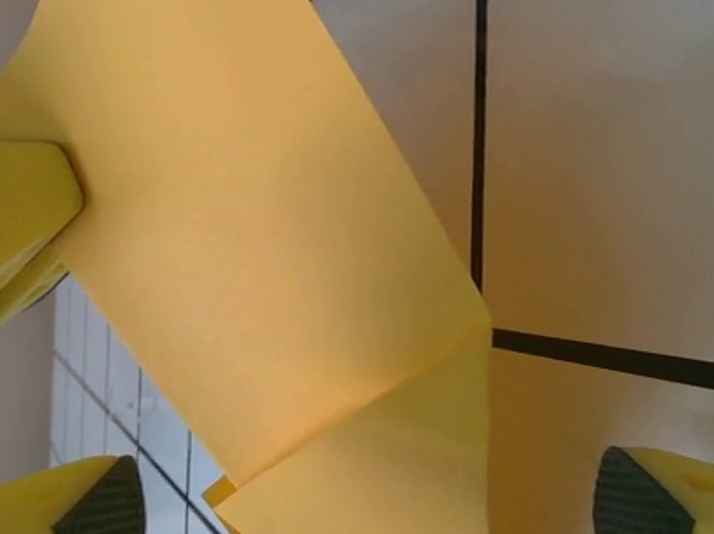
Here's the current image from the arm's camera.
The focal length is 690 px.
To bring the tool in line with the paper seen at (260, 246), nudge it left.
